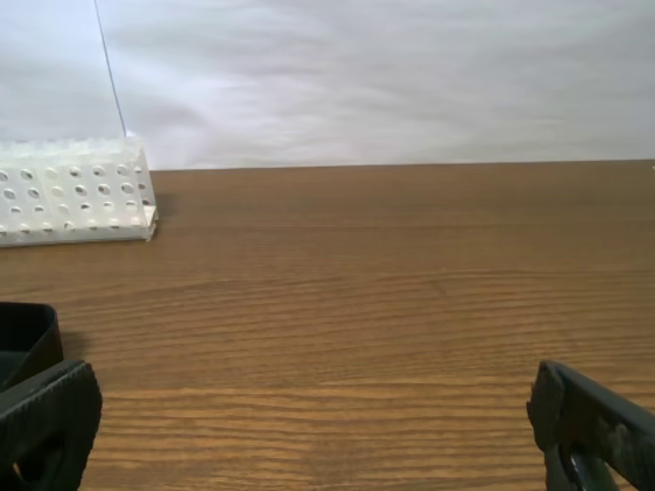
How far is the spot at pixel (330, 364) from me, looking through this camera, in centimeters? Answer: Roughly 32.4cm.
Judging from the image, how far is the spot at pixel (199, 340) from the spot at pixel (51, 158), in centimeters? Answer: Roughly 23.5cm.
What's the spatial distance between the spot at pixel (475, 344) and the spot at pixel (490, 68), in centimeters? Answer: Roughly 39.2cm.
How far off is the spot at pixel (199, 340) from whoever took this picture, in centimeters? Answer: Roughly 34.1cm.
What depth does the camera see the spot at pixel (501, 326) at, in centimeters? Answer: Roughly 36.2cm.
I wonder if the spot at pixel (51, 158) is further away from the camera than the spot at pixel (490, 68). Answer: No.
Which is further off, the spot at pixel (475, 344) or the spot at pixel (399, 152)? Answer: The spot at pixel (399, 152).
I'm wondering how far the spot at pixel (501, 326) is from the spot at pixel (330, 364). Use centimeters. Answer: Roughly 14.4cm.
